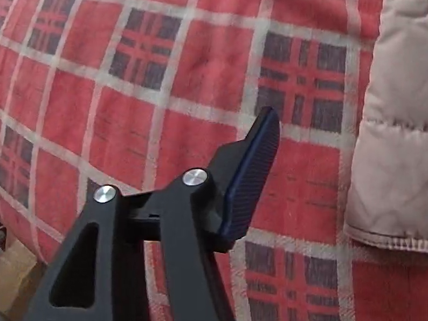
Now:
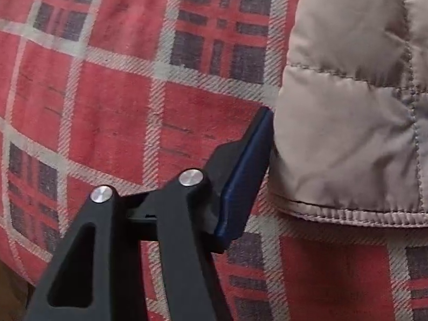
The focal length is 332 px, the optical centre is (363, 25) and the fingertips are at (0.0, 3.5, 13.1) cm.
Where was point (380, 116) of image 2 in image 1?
out of view
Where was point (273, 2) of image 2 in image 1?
[347, 60]
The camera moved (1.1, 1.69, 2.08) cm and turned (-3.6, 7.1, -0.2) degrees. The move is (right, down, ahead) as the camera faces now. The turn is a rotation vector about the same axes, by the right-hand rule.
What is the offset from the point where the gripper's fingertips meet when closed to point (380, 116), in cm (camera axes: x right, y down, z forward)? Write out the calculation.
In image 1: out of view, so can't triangulate
Depth ≈ 10.7 cm
Right of the camera = (x − centre x) × depth / focal length = (380 − 363) × 10.7 / 332 = 0.5 cm
Down from the camera = (y − centre y) × depth / focal length = (116 − 25) × 10.7 / 332 = 2.9 cm
From the fingertips = (right, down, depth) − fingertips = (0.5, 2.9, 10.7) − (0.0, 3.5, 13.1) = (0.5, -0.6, -2.4) cm
Between the fingers? maybe
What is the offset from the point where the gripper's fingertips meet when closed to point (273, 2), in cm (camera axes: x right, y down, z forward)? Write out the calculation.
In image 1: (347, 60)
Lens distortion: small
Corrected for the turn = (347, 60) rotated by (3.6, -7.1, 0.2) degrees = (305, 39)
Parallax in y = 39 − 2 = 37 px
Pixels from centre = 39 − 25 = 14 px
Depth = (focal length × move down − pixels from centre × move ahead) / parallax = (332 × 1.69 − 14 × 2.08) / 37 = (561.08 − 29.12) / 37 = 531.96 / 37 = 14.4 cm
Right of the camera = (x − centre x) × depth / focal length = (273 − 363) × 14.4 / 332 = -3.9 cm
Down from the camera = (y − centre y) × depth / focal length = (2 − 25) × 14.4 / 332 = -1.0 cm
From the fingertips = (right, down, depth) − fingertips = (-3.9, -1.0, 14.4) − (0.0, 3.5, 13.1) = (-3.9, -4.5, 1.3) cm
Between the fingers? no
